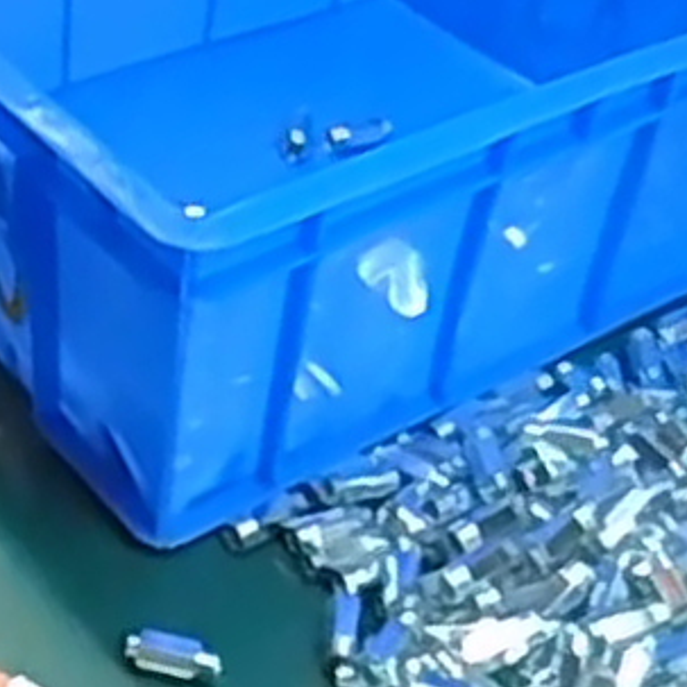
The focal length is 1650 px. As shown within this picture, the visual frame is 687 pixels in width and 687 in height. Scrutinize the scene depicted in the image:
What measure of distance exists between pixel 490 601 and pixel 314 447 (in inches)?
3.25

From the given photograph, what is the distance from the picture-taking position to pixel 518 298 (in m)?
0.607

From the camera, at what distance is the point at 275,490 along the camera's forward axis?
53.5 cm

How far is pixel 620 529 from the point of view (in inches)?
20.92

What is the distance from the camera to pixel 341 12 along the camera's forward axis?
31.39 inches

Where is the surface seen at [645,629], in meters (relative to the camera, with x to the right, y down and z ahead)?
(0.089, 0.085, 0.506)

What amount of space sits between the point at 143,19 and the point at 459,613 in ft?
1.085

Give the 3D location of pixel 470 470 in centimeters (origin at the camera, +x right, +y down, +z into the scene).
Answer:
(4.2, 4.2, 55.4)

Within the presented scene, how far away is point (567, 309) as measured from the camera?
2.046ft

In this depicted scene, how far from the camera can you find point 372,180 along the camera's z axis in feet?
1.567

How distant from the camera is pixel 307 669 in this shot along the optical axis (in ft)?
1.606

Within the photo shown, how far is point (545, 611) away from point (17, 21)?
0.330 m

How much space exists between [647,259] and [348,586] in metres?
0.202

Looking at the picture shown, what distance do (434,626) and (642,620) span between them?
6.4 cm

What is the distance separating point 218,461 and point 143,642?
68 mm

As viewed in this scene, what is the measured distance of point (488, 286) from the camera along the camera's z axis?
1.963ft

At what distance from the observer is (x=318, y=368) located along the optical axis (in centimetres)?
55.4

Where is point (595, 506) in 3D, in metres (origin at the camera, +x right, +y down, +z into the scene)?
(0.079, 0.052, 0.536)
